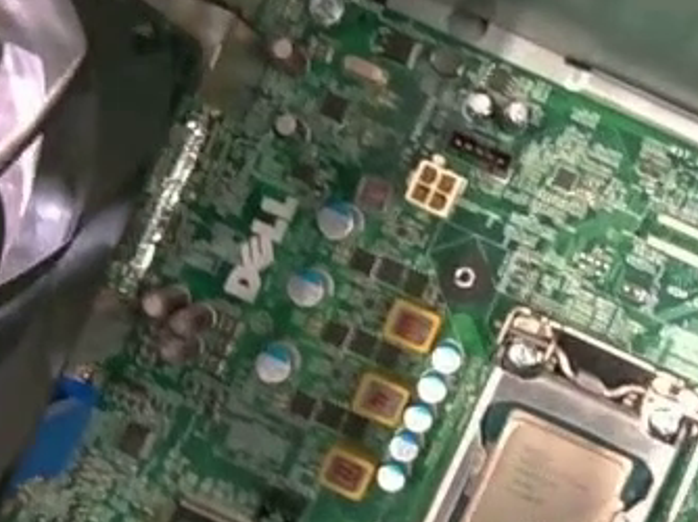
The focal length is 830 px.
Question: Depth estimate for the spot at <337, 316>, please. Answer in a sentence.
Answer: It's about 19.7 cm away.

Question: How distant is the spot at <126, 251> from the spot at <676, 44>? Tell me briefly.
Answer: 13.2 cm or so.

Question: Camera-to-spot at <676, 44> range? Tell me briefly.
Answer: Somewhere near 15.0 cm.

